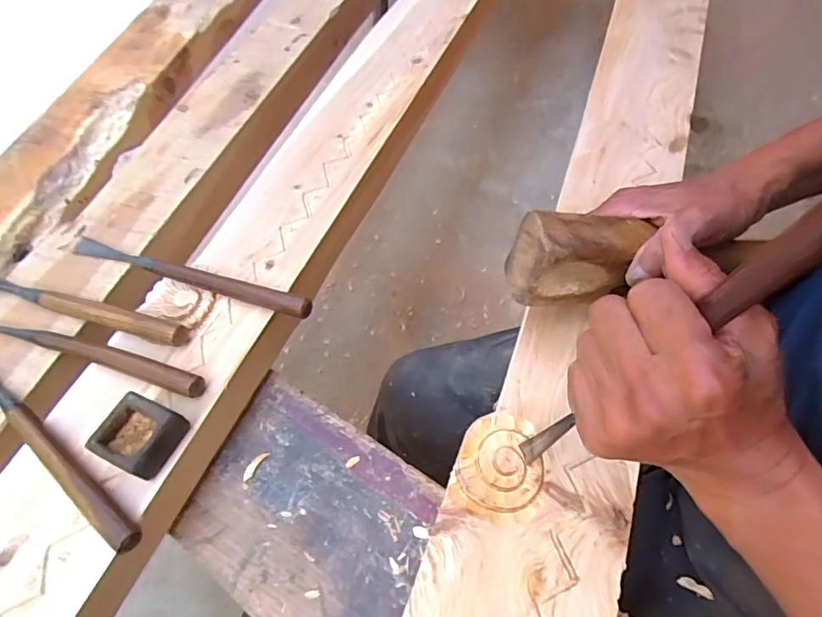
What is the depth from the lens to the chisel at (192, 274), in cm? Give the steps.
Edge pixels: (75, 242), (310, 310)
True span across the view ≈ 22.3 cm
Span in pixels = √((310 − 75)² + (310 − 242)²) = 245 px
Focal length ≈ 480 px
Distance from the camera = focal length × true span / span in pixels = 480 × 22.3 / 245 = 43.7 cm
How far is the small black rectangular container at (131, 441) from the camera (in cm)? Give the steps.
Edge pixels: (159, 403), (116, 467)
True span across the view ≈ 5.5 cm
Span in pixels = √((159 − 116)² + (467 − 403)²) = 77 px
Distance from the camera = focal length × true span / span in pixels = 480 × 5.5 / 77 = 34.3 cm
